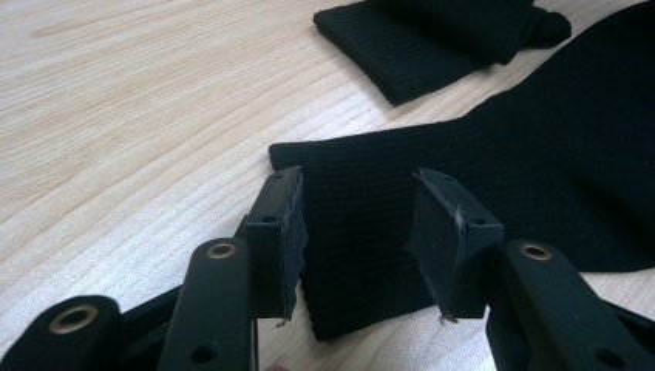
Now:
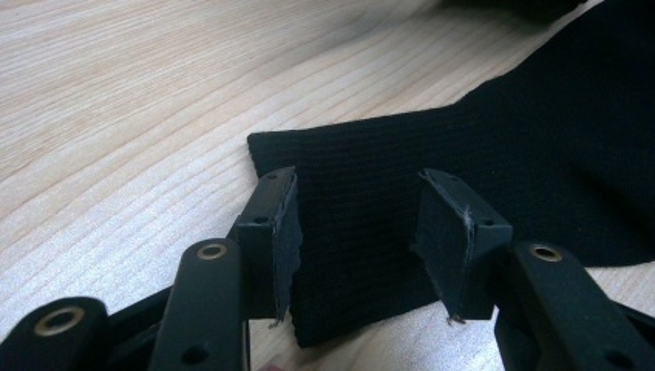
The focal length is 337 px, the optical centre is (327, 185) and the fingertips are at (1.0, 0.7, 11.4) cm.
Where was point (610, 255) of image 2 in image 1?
[613, 261]
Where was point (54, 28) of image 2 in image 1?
[91, 52]
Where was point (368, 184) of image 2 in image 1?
[383, 194]
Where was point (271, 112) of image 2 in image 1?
[290, 127]
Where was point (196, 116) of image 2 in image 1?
[222, 132]
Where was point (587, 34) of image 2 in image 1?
[590, 51]
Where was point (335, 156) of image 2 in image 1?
[352, 168]
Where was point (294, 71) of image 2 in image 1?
[311, 89]
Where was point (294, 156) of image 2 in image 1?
[311, 165]
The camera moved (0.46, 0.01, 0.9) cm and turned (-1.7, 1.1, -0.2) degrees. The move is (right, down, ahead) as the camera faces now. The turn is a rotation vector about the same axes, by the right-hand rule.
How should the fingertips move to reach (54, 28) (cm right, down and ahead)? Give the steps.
Same point in image 1: (91, 52)
Lens distortion: small
With the camera's turn undone = (91, 52) rotated by (1.7, -1.1, 0.2) degrees = (79, 37)
Shift in x = 79 - 54 = 25 px
Pixels from centre = 79 - 327 = -248 px
Depth = (focal length * move right - pixels from centre * move ahead) / shift = (337 * 0.46 - (-248) * 0.9) / 25 = (155.02 - (-223.2)) / 25 = 378.22 / 25 = 15.1 cm
Right of the camera ~ -12.4 cm
Down from the camera ~ -7.1 cm
From the fingertips = (right, down, depth) - fingertips = (-12.4, -7.1, 15.1) - (1.0, 0.7, 11.4) = (-13.4, -7.8, 3.7) cm
Between the fingers? no
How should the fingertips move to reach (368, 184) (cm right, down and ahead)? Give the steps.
Same point in image 1: (383, 194)
Lens distortion: small
With the camera's turn undone = (383, 194) rotated by (1.7, -1.1, 0.2) degrees = (376, 184)
Shift in x = 376 - 368 = 8 px, too small to triangulate
Depth ~ 12.0 cm
Right of the camera = (x - centre x) * depth / focal length = (368 - 327) * 12.0 / 337 = 1.5 cm
Down from the camera = (y - centre y) * depth / focal length = (184 - 185) * 12.0 / 337 = 0.0 cm
From the fingertips = (right, down, depth) - fingertips = (1.5, 0.0, 12.0) - (1.0, 0.7, 11.4) = (0.5, -0.7, 0.6) cm
Between the fingers? maybe
